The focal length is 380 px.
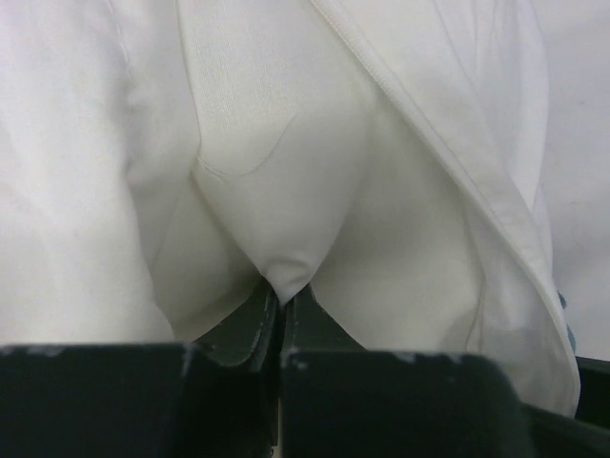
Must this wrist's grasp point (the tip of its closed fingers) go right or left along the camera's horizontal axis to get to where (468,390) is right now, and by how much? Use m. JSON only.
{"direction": "right", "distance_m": 0.019}

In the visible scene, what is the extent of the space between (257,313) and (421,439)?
0.231ft

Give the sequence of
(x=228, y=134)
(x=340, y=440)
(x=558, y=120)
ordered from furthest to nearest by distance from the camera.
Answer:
(x=558, y=120) → (x=228, y=134) → (x=340, y=440)

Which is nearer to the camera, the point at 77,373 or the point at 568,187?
the point at 77,373

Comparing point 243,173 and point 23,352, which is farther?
point 243,173

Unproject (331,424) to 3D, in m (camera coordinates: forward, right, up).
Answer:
(0.029, 0.002, -0.015)

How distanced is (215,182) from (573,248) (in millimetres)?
307

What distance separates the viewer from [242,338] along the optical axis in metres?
0.080

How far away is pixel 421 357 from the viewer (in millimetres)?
33

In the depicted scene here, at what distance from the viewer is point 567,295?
1.025 feet

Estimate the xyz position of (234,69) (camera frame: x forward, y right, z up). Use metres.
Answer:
(0.155, -0.028, 0.068)

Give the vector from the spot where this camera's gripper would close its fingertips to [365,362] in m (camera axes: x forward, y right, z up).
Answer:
(-0.117, 0.010, 0.006)

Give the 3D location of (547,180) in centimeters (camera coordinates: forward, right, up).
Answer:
(30.1, 19.8, 4.3)

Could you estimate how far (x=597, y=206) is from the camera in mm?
310

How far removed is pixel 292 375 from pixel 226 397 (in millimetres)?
21

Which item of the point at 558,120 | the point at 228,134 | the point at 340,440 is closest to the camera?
the point at 340,440

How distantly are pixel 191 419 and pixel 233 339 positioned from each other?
44 mm

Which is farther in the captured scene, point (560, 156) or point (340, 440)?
point (560, 156)

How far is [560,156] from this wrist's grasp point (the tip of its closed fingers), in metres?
0.275

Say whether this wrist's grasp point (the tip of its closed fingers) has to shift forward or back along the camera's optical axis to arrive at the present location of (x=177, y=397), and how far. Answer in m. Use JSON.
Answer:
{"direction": "back", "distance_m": 0.117}

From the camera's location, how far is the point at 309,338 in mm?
81

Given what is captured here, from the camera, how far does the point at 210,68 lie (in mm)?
153

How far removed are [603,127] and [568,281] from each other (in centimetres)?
13.1

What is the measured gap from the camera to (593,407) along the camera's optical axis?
0.154m

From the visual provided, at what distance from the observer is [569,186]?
30.5 cm

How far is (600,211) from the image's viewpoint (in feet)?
1.022

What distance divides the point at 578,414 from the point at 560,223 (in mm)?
197
